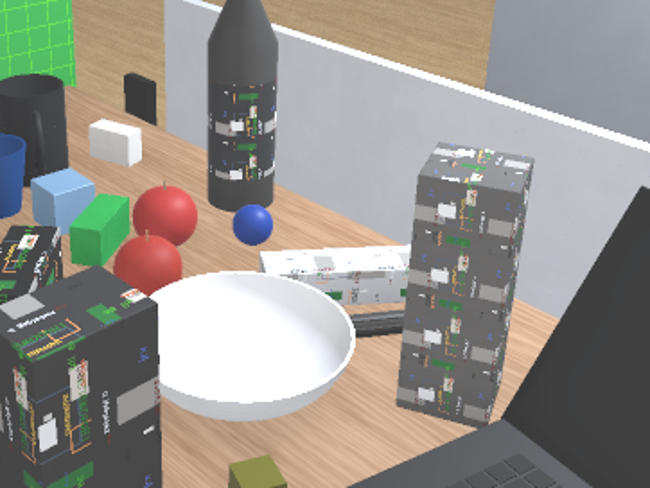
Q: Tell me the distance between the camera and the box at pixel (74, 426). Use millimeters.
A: 580 millimeters.
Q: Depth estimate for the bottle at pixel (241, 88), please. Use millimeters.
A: 1027 millimeters.
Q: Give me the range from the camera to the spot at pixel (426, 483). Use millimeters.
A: 729 millimeters.
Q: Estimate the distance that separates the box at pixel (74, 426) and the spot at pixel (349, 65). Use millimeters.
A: 811 millimeters.
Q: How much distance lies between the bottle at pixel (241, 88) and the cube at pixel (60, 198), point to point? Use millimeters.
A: 222 millimeters.
